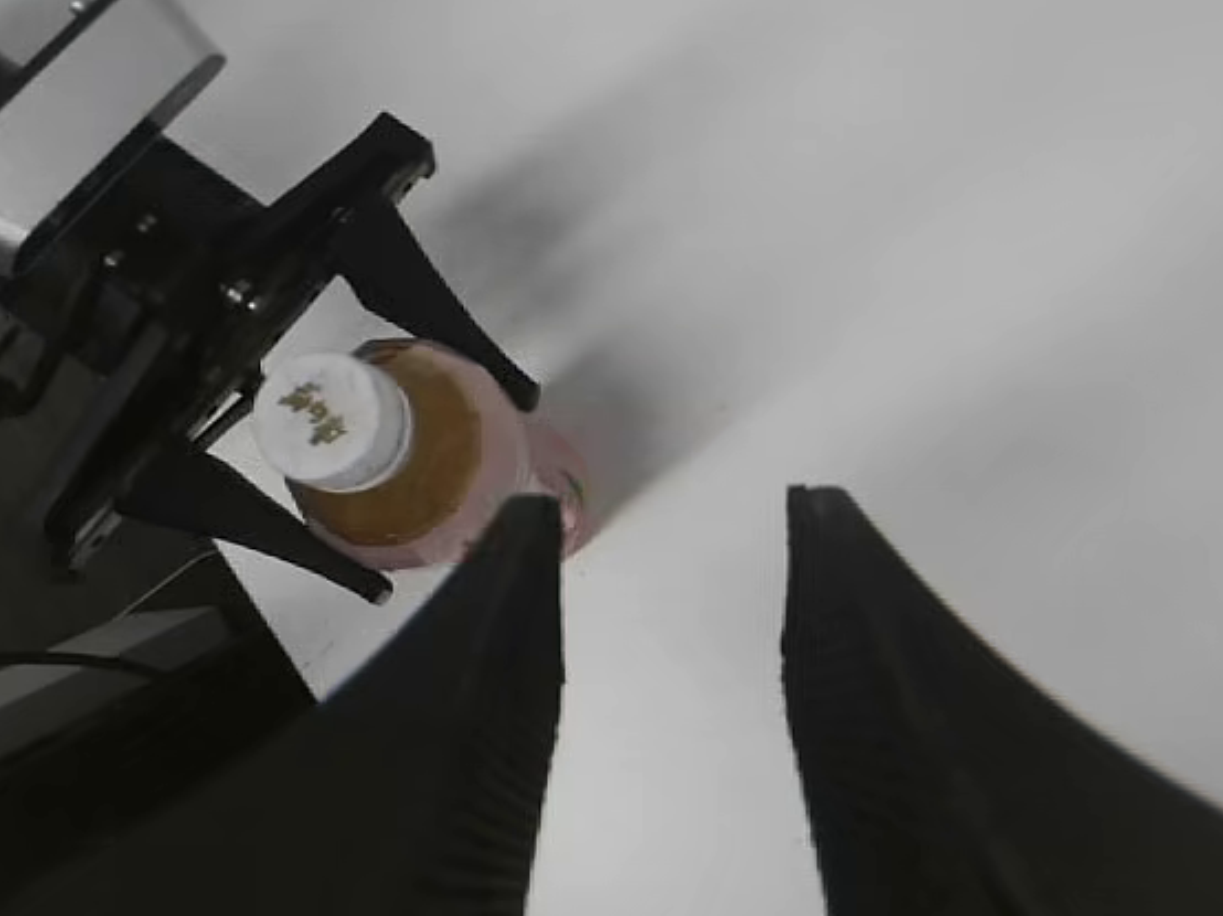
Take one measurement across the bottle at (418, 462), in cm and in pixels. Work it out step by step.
True size ≈ 5.8 cm
Edges: (407, 340), (428, 562)
Apparent size = √((428 − 407)² + (562 − 340)²) = 223 px
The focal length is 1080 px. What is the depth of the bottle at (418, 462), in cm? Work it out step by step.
Depth = focal length × true size ÷ apparent size = 1080 × 5.8 ÷ 223 = 28.1 cm
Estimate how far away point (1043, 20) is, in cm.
48.0
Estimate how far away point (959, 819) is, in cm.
6.4
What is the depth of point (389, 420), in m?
0.239
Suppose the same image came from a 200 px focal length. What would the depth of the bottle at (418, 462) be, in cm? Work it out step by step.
Depth = focal length × true size ÷ apparent size = 200 × 5.8 ÷ 223 = 5.2 cm
